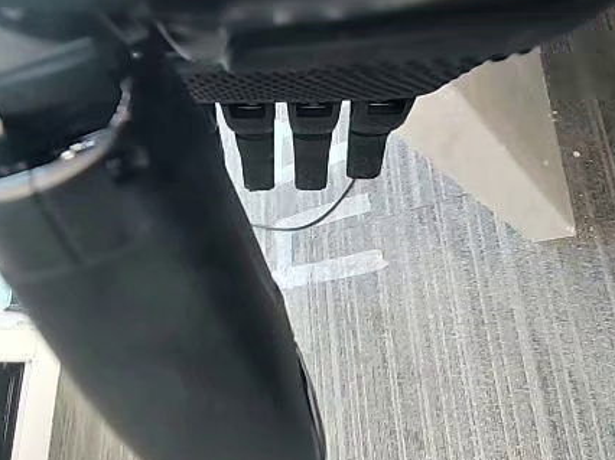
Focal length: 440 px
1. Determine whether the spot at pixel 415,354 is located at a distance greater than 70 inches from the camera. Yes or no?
No.
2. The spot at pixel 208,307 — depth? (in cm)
It's roughly 6.1 centimetres from the lens.
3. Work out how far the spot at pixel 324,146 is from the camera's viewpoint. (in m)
About 0.151 metres from the camera.
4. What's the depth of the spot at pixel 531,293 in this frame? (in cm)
66.1 centimetres or so.
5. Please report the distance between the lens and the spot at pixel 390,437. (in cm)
Around 74.9 centimetres.
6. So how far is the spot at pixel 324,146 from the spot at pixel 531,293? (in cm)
The distance is about 61.3 centimetres.
